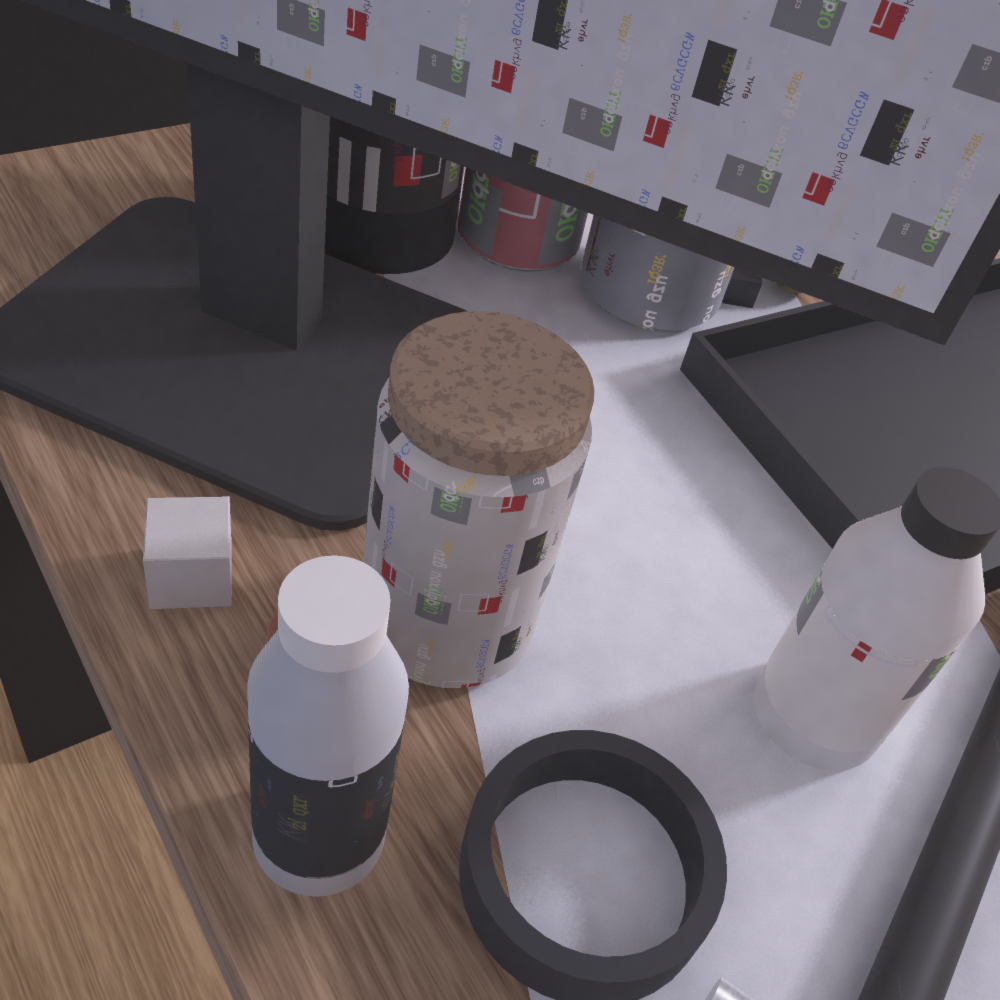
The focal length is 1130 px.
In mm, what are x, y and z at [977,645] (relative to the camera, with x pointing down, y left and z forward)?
(66, -217, 513)

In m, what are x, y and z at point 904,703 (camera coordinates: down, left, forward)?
(0.076, -0.152, 0.423)

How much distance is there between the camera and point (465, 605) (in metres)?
0.41

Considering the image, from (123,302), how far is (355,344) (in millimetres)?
118

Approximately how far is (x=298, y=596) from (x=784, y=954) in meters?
0.23

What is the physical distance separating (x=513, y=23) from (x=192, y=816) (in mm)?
303

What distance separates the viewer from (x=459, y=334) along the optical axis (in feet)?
1.26

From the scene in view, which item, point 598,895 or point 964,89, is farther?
point 598,895

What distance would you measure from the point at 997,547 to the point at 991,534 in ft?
0.66

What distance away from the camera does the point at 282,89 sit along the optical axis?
451mm

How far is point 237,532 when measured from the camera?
0.49 m

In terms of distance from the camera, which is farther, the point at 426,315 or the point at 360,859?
the point at 426,315

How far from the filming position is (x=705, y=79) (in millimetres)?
379

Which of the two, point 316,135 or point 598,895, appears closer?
point 598,895

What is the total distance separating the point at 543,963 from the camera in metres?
0.36

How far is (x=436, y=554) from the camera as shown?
390 mm

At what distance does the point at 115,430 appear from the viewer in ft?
1.68

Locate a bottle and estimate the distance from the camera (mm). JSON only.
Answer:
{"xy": [325, 728], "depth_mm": 315}
